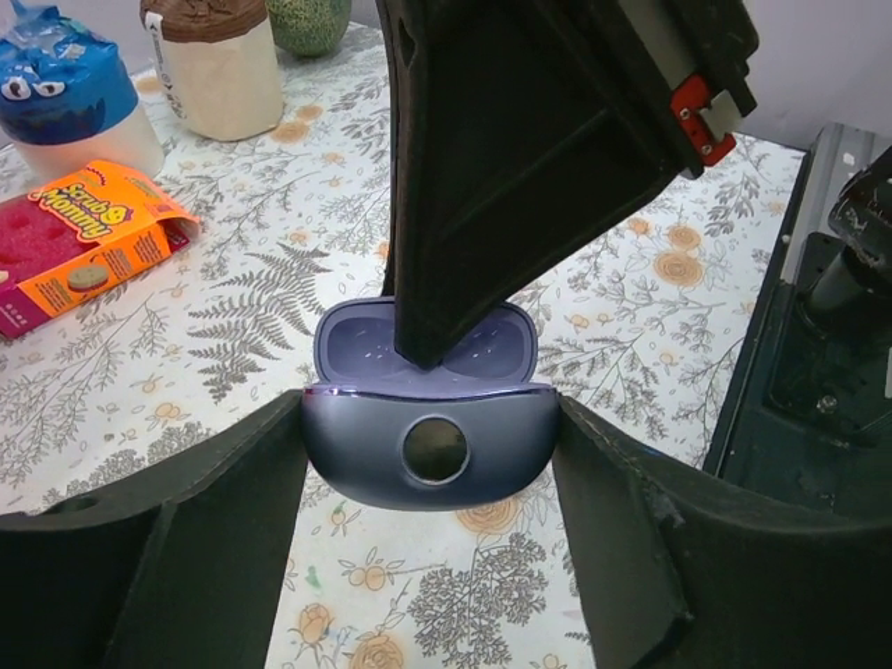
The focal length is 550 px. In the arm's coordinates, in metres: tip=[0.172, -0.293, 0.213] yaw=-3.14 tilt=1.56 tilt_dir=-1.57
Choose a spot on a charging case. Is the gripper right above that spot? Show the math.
Charging case: at (453, 435)
Going straight down, the gripper lands at: (430, 405)
Offset right in the picture ≈ 0.005 m
Offset up in the picture ≈ -0.019 m
Picture right, in the arm's axes = (cos(yaw), sin(yaw)) = (cos(-3.14), sin(-3.14)) = (-1.000, -0.002)
Picture up, in the arm's axes = (-sin(yaw), cos(yaw)) = (0.002, -1.000)
Move = offset right × picture right + offset up × picture up = 0.005 × (-1.000, -0.002) + (-0.019) × (0.002, -1.000) = (-0.005, 0.019) m
Target = tip + move = (0.172, -0.293) + (-0.005, 0.019) = (0.167, -0.274) m
Length of the move = √((-0.005)² + 0.019²) = 0.01965 m
Lined up (within 0.02 m)? 0.01965 < 0.02, so yes
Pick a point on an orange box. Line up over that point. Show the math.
Orange box: at (128, 226)
Going straight down, the gripper lands at: (430, 405)
Offset right in the picture ≈ -0.236 m
Offset up in the picture ≈ 0.253 m
Picture right, in the arm's axes = (cos(yaw), sin(yaw)) = (cos(-3.14), sin(-3.14)) = (-1.000, -0.002)
Picture up, in the arm's axes = (-sin(yaw), cos(yaw)) = (0.002, -1.000)
Move = offset right × picture right + offset up × picture up = -0.236 × (-1.000, -0.002) + 0.253 × (0.002, -1.000) = (0.237, -0.253) m
Target = tip + move = (0.172, -0.293) + (0.237, -0.253) = (0.409, -0.546) m
Length of the move = √(0.237² + (-0.253)²) = 0.347 m
Already lined up (within 0.02 m)? 0.347 ≥ 0.02, so no
